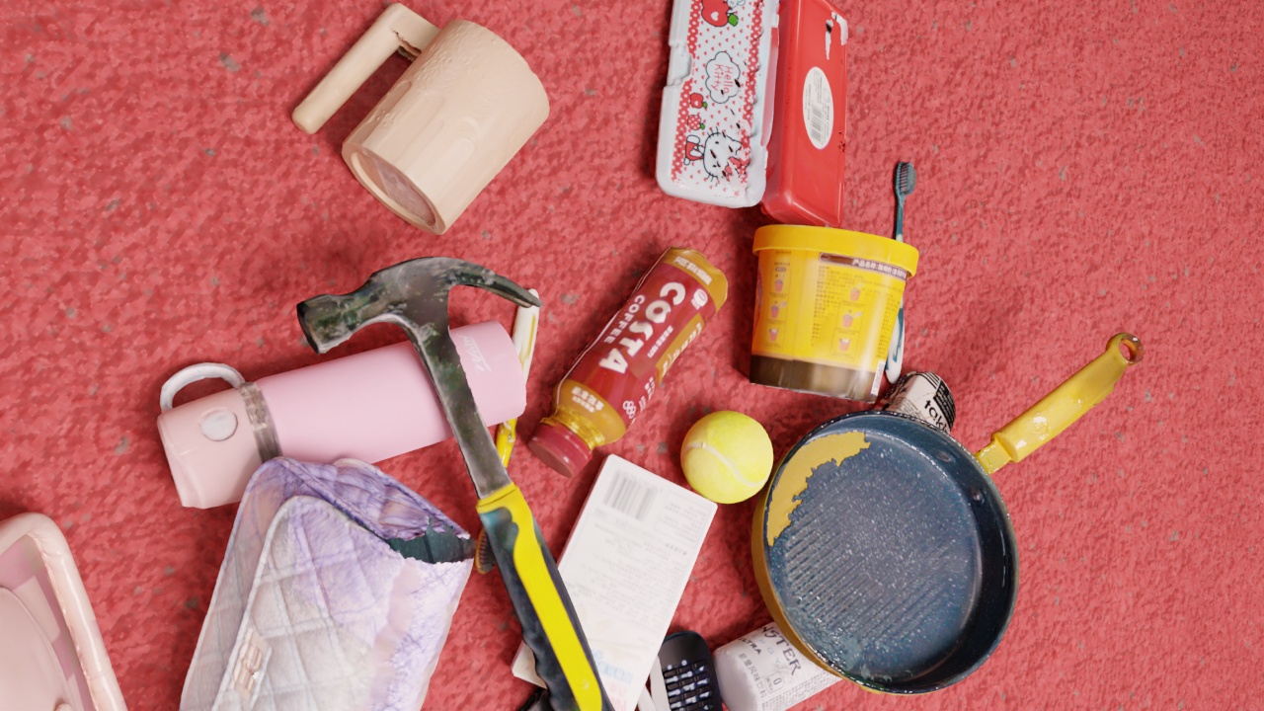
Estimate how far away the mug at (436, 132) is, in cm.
55.9
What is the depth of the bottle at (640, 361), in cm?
61.8
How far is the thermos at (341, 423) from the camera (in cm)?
53.4
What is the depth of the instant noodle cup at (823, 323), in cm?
66.4
